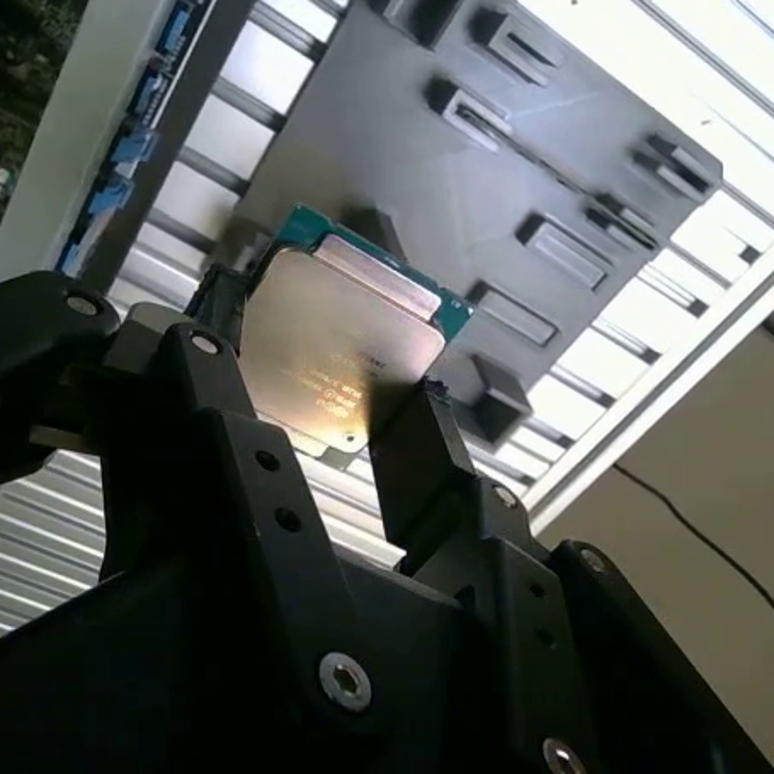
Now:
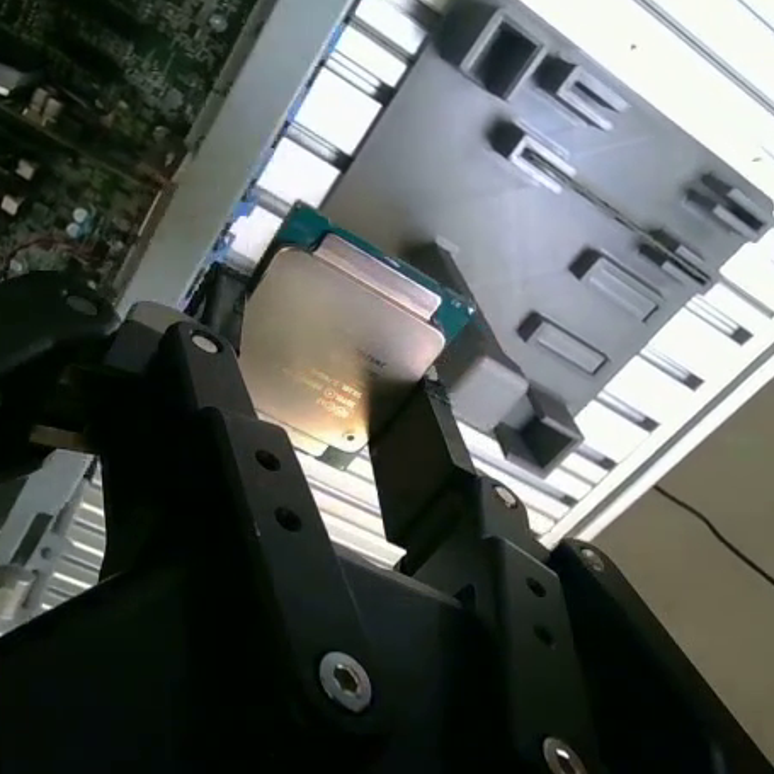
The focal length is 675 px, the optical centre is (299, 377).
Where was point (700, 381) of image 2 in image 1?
[657, 356]
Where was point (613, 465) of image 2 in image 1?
[570, 443]
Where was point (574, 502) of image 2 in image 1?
[532, 482]
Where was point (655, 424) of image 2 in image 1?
[612, 400]
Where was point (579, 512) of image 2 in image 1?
[537, 493]
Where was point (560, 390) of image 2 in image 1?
[511, 363]
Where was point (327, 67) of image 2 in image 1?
[252, 19]
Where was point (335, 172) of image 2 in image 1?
[269, 133]
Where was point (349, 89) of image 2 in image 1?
[279, 44]
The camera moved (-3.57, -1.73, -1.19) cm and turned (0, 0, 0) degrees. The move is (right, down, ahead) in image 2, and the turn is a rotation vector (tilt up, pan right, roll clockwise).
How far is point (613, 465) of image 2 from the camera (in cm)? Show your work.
In image 1: (570, 443)
Lens distortion: small
Without the rotation = (570, 443) rotated by (0, 0, 0) degrees = (570, 443)
Shift in x = 570 - 613 = -43 px
Pixels from centre = 570 - 299 = 271 px
Depth = (focal length · move right - pixels from centre · move ahead) / shift = (675 · (-3.57) - 271 · (-1.19)) / (-43) = (-2409.75 - (-322.49)) / (-43) = -2087.26 / (-43) = 48.5 cm
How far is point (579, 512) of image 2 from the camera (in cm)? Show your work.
In image 1: (537, 493)
Lens distortion: small
Without the rotation = (537, 493) rotated by (0, 0, 0) degrees = (537, 493)
Shift in x = 537 - 579 = -42 px
Pixels from centre = 537 - 299 = 238 px
Depth = (focal length · move right - pixels from centre · move ahead) / shift = (675 · (-3.57) - 238 · (-1.19)) / (-42) = (-2409.75 - (-283.22)) / (-42) = -2126.53 / (-42) = 50.6 cm
